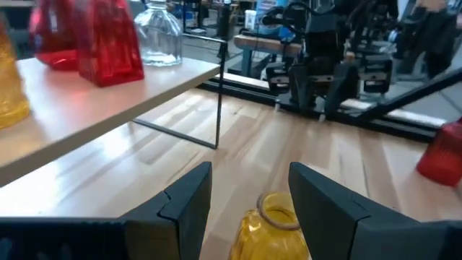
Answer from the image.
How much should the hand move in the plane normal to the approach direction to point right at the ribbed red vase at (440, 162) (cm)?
32.6 centimeters right / 12.0 centimeters down
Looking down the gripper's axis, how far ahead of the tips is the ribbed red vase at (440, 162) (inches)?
9.4 inches
